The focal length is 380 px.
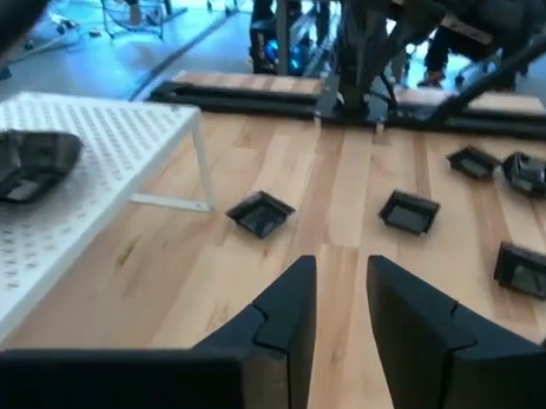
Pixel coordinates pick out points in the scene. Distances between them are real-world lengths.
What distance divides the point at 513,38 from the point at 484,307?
247mm

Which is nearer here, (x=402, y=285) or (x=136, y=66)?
(x=402, y=285)

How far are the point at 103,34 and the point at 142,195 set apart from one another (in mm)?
4011

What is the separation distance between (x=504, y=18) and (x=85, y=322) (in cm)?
45.2

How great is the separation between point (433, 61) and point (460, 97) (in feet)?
7.88

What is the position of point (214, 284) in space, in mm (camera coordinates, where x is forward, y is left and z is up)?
(405, 60, -84)

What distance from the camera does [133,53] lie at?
3.47 m

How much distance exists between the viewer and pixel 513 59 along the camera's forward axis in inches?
21.05

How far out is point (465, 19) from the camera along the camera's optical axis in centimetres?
29.5

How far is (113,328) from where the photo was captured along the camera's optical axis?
0.37m

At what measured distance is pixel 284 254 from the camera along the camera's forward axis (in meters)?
0.43

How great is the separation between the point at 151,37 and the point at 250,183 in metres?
3.81

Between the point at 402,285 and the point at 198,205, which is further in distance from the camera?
the point at 198,205

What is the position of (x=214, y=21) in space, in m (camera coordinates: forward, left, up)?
(4.144, 0.618, 1.945)

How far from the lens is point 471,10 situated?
0.28m

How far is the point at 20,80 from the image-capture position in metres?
3.05

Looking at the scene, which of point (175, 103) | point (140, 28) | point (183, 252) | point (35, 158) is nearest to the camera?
point (35, 158)

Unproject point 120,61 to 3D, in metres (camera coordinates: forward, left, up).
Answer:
(3.317, 1.260, 1.191)

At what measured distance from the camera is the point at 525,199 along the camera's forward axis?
1.576 feet

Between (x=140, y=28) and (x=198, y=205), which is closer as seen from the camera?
(x=198, y=205)

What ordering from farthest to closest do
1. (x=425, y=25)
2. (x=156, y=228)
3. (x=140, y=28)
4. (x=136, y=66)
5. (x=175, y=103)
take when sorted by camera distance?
(x=140, y=28) > (x=136, y=66) > (x=175, y=103) > (x=156, y=228) > (x=425, y=25)

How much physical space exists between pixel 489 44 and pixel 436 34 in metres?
0.05

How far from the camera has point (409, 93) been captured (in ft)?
2.42
